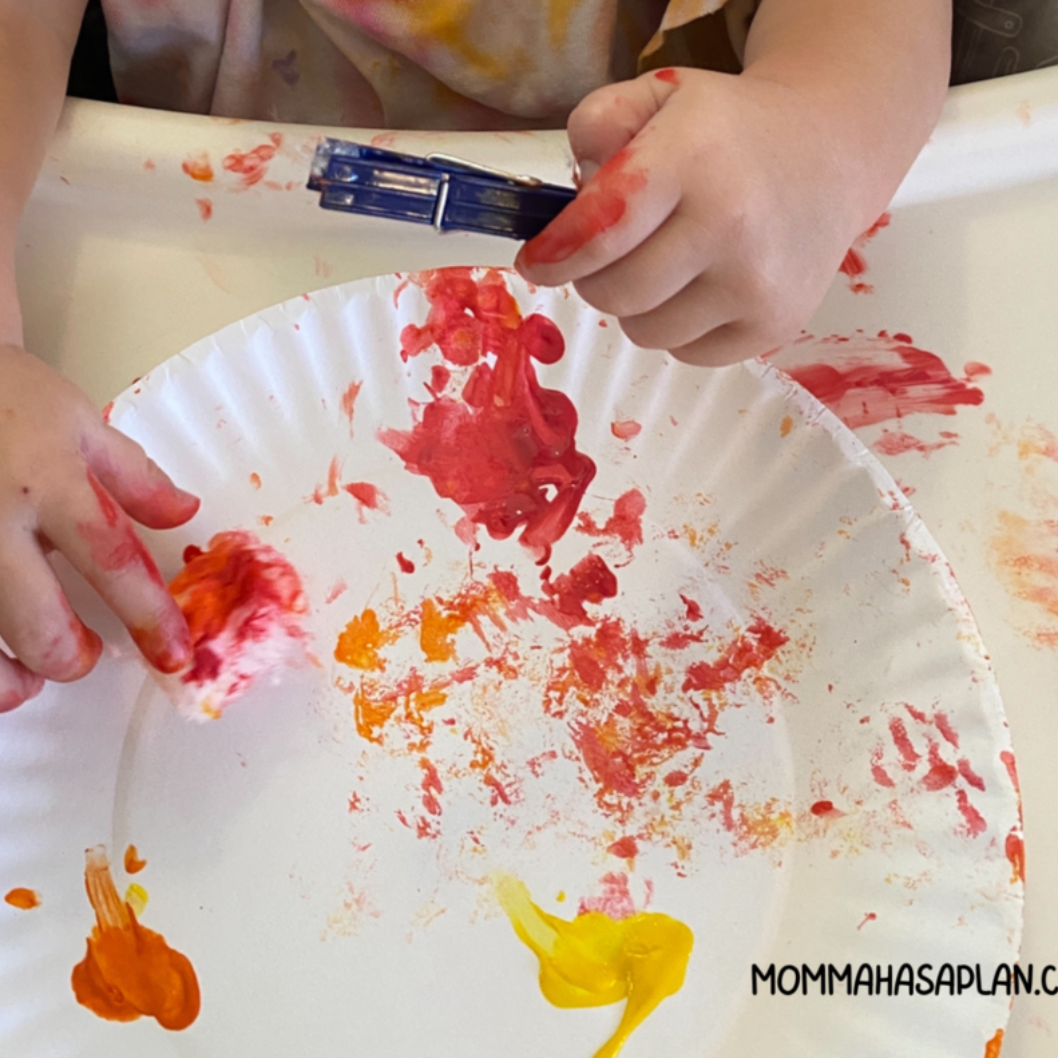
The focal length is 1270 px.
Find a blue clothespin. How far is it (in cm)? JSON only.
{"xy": [434, 189], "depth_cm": 24.2}
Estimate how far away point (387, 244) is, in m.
0.351
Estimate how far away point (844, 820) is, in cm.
29.9
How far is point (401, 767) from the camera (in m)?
0.310
